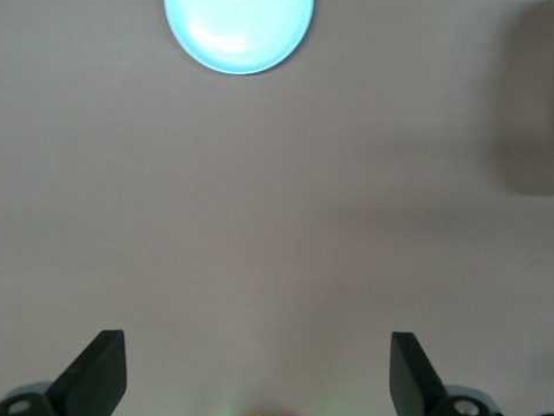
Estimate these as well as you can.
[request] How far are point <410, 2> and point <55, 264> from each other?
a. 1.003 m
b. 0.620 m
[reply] b
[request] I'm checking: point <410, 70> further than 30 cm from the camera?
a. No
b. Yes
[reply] b
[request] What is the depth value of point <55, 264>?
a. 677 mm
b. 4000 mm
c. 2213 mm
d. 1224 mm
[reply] a
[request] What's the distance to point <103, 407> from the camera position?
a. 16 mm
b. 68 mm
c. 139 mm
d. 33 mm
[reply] c
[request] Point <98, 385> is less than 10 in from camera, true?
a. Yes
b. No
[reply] a
